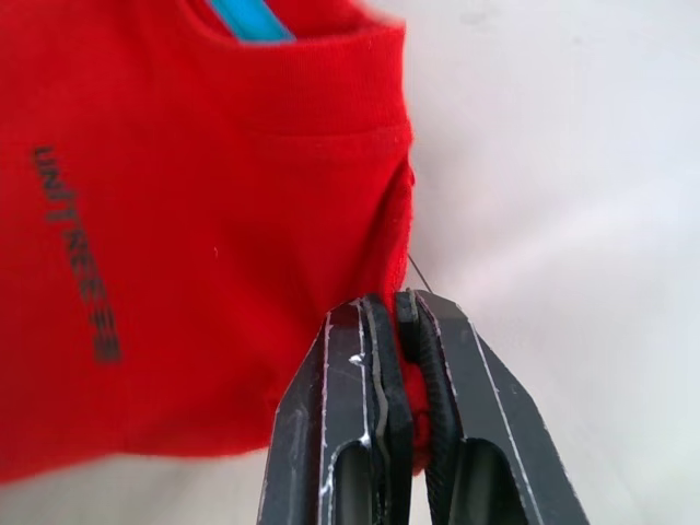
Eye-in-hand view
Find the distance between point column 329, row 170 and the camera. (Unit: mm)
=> ~100 mm
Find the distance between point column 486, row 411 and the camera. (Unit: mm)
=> ~61 mm
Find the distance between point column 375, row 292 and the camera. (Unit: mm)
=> ~93 mm
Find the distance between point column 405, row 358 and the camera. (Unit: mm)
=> ~80 mm
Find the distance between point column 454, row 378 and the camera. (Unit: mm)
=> ~64 mm
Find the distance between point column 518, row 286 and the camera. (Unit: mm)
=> ~154 mm
